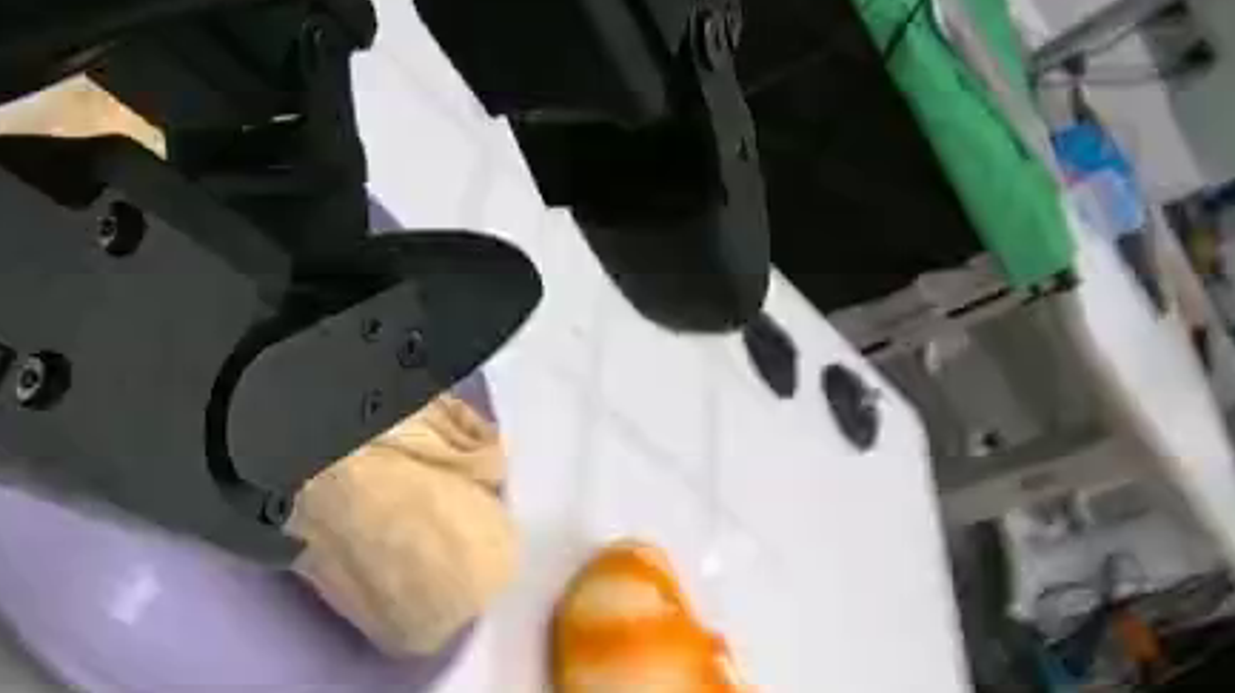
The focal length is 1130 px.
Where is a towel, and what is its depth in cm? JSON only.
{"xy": [403, 529], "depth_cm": 30.3}
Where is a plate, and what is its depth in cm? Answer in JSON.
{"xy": [178, 657], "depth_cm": 28.7}
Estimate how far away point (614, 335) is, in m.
0.538
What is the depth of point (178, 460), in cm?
9.6
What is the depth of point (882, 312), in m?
1.100
